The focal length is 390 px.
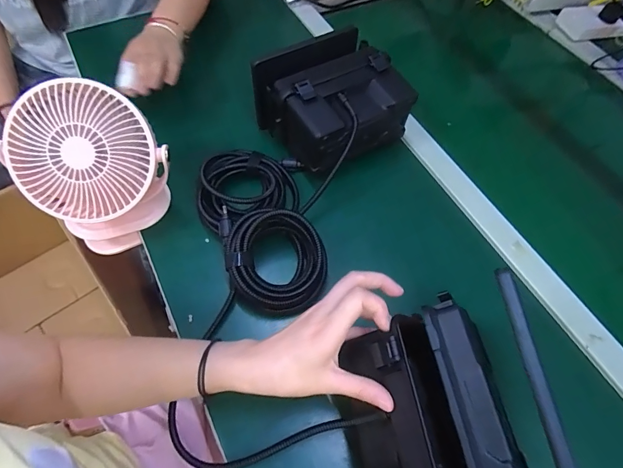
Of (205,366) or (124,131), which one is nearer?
(205,366)

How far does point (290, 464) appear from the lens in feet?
1.278

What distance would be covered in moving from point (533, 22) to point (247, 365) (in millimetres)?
876

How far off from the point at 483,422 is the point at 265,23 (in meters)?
0.716

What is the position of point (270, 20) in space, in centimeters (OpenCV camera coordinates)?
(-7.8, -40.5, 72.9)

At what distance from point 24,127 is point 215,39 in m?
0.361

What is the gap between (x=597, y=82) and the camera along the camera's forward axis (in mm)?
795

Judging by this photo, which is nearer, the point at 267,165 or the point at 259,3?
the point at 267,165

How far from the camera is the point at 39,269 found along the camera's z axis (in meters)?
1.147

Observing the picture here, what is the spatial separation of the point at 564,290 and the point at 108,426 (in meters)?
0.584

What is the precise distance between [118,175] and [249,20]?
0.444 meters

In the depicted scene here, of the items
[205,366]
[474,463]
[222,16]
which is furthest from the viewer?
[222,16]

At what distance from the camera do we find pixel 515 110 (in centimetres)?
88.5

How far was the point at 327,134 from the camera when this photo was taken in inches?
18.37

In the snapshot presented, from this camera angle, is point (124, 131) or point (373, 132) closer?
point (124, 131)

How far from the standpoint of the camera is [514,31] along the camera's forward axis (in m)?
0.809

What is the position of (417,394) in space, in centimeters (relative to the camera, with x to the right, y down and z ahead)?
(8.6, 13.0, 31.3)

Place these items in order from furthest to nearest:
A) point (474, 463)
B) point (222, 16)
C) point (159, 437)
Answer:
point (222, 16) > point (159, 437) > point (474, 463)

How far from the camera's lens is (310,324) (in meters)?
0.330

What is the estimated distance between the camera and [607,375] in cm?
42.3

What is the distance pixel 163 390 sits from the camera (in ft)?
1.170

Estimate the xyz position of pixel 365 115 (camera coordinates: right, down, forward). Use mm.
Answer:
(71, -153, 498)

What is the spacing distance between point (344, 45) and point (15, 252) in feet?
3.627
